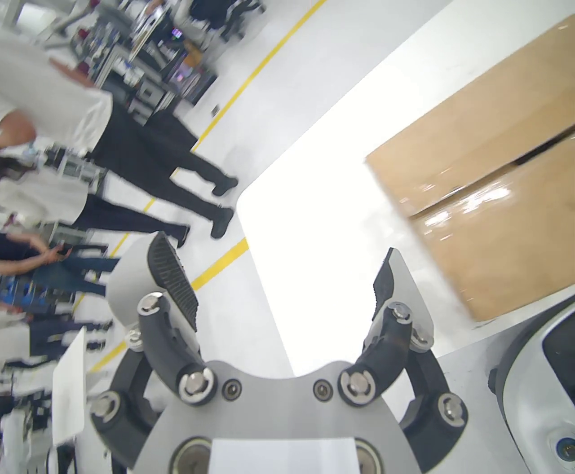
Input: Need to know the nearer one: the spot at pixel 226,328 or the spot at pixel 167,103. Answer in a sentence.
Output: The nearer to the camera, of the spot at pixel 226,328 and the spot at pixel 167,103, is the spot at pixel 226,328.
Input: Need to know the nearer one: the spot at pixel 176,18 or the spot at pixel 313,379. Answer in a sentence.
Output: The nearer to the camera, of the spot at pixel 176,18 and the spot at pixel 313,379, is the spot at pixel 313,379.
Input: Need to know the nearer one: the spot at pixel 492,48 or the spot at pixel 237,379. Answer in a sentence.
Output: The nearer to the camera, of the spot at pixel 492,48 and the spot at pixel 237,379, is the spot at pixel 237,379.
